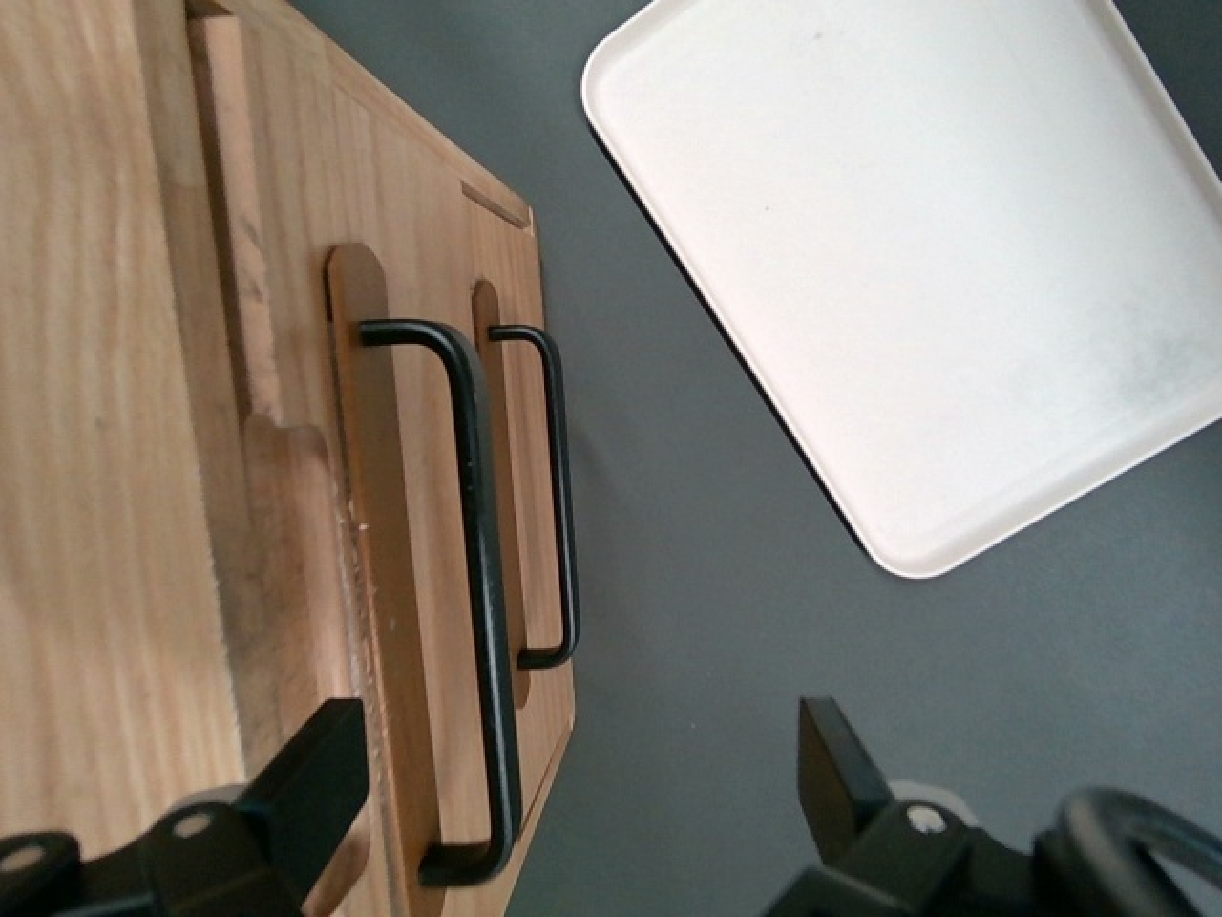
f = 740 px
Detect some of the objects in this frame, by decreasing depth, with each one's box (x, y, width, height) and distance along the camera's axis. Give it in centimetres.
white tray: [582, 0, 640, 577], 43.0 cm
wooden cabinet: [0, 0, 573, 917], 15.5 cm

